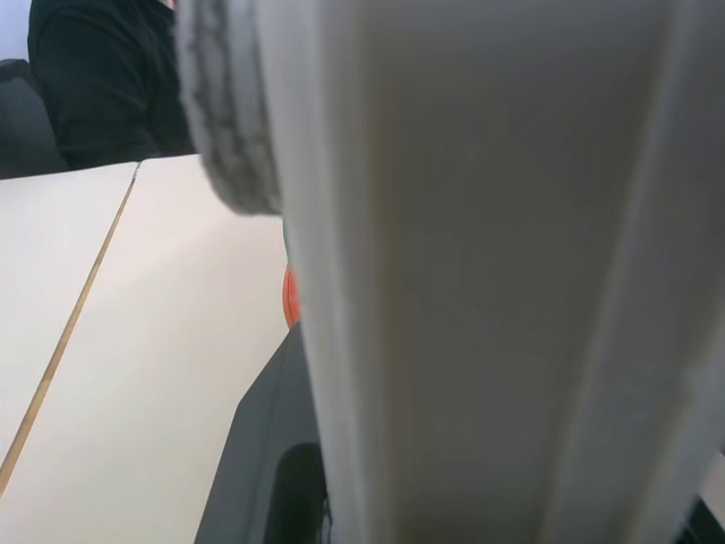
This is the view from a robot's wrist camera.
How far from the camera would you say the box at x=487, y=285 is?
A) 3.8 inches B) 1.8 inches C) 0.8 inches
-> B
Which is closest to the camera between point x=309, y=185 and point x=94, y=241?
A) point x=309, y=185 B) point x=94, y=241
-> A
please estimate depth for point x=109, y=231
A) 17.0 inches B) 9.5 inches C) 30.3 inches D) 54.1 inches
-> A
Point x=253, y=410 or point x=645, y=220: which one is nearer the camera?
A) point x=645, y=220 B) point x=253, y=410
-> A
